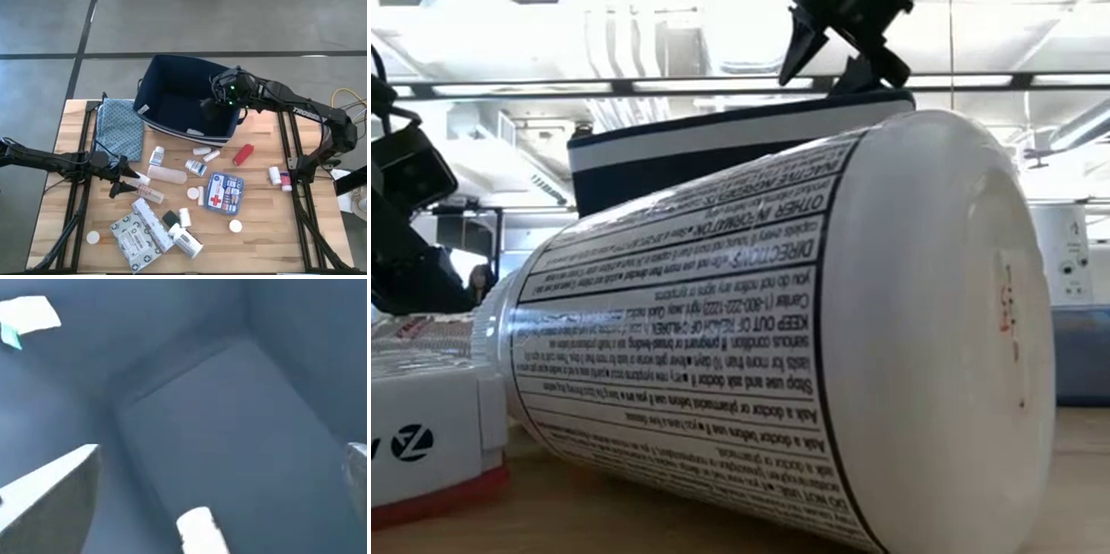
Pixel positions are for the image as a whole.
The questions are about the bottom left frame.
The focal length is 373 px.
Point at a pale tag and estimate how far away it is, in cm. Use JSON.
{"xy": [24, 316], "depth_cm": 29.5}
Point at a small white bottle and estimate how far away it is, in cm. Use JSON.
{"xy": [208, 551], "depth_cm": 34.9}
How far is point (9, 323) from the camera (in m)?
0.291
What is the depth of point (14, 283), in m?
0.285
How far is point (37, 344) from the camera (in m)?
0.323
